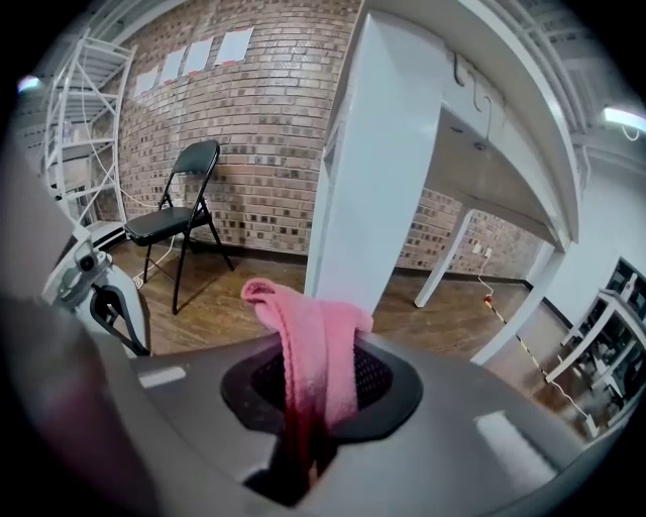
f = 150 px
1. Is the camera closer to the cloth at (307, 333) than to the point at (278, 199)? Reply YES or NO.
YES.
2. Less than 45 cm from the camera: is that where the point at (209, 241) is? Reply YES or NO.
NO.
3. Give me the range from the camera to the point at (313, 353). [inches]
Approx. 2.6 in.
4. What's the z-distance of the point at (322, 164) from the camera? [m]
Approx. 0.508 m.
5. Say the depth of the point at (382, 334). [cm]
Approx. 68.9 cm.
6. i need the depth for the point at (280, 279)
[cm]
Approx. 94.9 cm.
